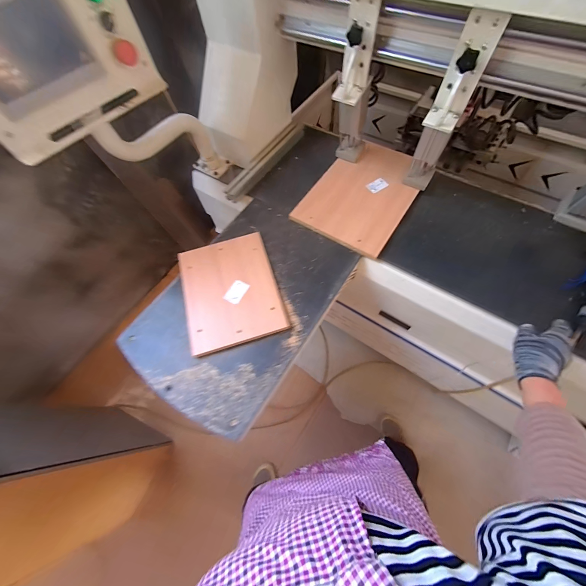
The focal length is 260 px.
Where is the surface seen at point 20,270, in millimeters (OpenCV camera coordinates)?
(-1087, -90, 1031)

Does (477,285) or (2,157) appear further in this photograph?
(2,157)

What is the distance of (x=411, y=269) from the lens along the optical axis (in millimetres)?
726

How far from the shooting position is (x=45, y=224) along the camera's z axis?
99.3 centimetres

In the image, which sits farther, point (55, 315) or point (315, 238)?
point (55, 315)

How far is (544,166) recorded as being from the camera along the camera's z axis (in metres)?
1.264

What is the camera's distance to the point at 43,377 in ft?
4.225

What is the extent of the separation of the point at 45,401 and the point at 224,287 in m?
1.356

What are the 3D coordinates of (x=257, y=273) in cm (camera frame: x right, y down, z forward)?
(-9.4, -5.2, 69.4)

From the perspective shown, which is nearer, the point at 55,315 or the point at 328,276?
the point at 328,276

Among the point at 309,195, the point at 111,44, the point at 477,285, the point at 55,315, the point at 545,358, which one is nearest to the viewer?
the point at 545,358

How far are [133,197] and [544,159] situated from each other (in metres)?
1.973

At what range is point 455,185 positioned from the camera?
2.674ft

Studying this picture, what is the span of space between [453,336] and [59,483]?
1244 mm

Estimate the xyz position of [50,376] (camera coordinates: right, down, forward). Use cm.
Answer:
(-123.1, 42.4, 131.1)

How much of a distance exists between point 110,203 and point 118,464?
1170 millimetres

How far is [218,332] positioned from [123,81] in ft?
1.963

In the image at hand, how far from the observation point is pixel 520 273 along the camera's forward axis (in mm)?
690

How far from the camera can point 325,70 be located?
4.846ft

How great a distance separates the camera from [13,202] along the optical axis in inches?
34.58

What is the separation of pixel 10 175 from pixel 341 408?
5.308 feet

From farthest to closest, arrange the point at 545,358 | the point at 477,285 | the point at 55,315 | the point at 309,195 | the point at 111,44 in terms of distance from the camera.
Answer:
the point at 55,315 > the point at 309,195 > the point at 477,285 > the point at 111,44 > the point at 545,358

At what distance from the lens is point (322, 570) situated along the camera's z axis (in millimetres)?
227
